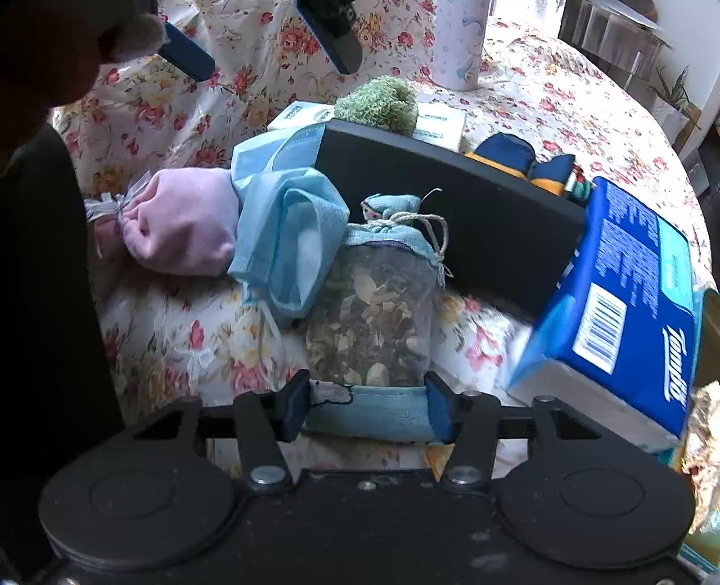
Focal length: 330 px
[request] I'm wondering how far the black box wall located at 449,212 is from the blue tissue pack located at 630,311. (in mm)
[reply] My estimate is 109 mm.
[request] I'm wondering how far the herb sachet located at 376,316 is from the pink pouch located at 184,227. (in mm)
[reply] My estimate is 125 mm.
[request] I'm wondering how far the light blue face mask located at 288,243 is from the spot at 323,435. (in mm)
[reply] My estimate is 94 mm.
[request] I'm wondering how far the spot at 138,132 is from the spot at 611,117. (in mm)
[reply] My estimate is 570 mm.
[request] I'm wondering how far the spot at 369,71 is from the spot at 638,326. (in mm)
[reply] My estimate is 374 mm.
